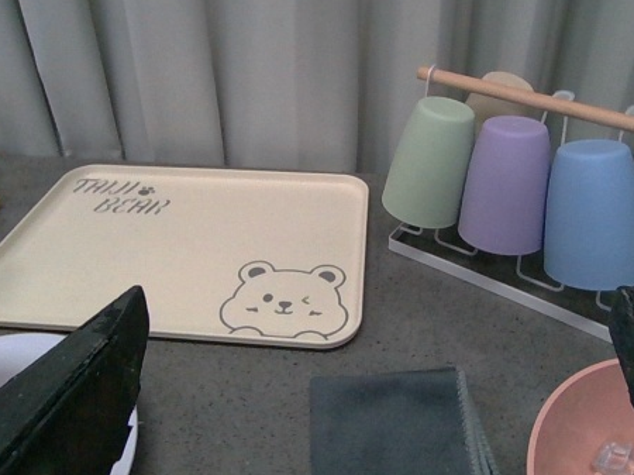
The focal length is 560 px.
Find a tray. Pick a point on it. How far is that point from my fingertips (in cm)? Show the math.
Where the fingertips would meet: pixel (365, 300), depth ≈ 10.0 cm
Tray: pixel (241, 255), depth ≈ 58.0 cm
Ahead = object depth − fingertip depth = 58.0 − 10.0 = 48.0 cm
Right of the fingertips ≈ -9.1 cm
Down from the fingertips ≈ 6.1 cm
Total distance = √(ahead² + right² + down²) = √(48.0² + (-9.1)² + 6.1²) = 49.2 cm
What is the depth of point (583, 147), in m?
0.437
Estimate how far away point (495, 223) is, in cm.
47.6
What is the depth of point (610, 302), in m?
0.499
